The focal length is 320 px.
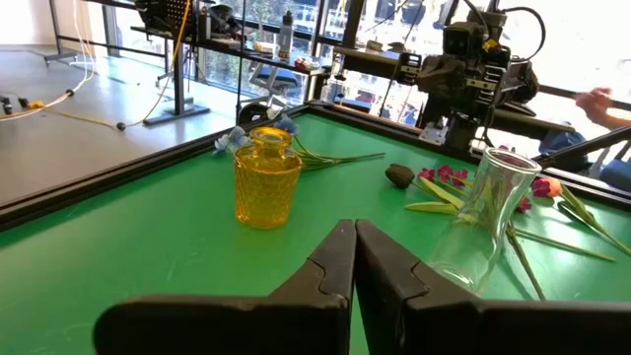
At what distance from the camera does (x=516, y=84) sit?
2.394ft

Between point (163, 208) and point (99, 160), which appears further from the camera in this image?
point (99, 160)

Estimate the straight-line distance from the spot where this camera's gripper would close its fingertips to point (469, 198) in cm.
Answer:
22.6

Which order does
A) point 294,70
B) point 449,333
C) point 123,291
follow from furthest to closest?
point 294,70, point 123,291, point 449,333

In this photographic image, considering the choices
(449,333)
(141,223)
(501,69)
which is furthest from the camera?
(501,69)

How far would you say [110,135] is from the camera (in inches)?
93.26

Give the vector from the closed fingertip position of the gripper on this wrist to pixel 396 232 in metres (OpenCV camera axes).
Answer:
(0.088, 0.045, 0.290)

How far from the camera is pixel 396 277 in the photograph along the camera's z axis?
0.217ft

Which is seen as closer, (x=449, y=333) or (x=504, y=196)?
(x=449, y=333)

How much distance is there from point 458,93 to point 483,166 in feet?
0.955

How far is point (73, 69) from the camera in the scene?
361.6 cm

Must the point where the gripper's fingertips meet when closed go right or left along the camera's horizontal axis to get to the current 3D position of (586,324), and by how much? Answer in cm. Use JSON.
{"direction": "right", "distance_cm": 1.9}

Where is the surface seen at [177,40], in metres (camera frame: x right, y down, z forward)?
(-0.960, -0.955, 2.164)

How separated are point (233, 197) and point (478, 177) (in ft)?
0.908

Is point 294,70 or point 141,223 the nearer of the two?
point 141,223

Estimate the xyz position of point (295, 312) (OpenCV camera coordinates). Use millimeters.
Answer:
(-3, 14, 35)

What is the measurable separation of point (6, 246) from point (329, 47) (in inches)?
140.08

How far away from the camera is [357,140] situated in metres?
0.685

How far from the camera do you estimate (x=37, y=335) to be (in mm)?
209

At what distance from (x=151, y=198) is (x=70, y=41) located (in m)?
4.626

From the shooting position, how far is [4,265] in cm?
25.1

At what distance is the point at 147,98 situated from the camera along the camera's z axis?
3.212 m

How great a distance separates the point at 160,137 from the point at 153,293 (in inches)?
100.04

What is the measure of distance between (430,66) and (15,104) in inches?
130.54

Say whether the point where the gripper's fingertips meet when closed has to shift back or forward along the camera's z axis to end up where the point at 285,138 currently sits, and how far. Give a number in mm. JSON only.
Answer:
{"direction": "forward", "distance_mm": 233}

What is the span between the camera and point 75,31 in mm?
3668

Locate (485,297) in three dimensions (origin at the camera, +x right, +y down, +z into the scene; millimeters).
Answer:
(170, 118, 322)
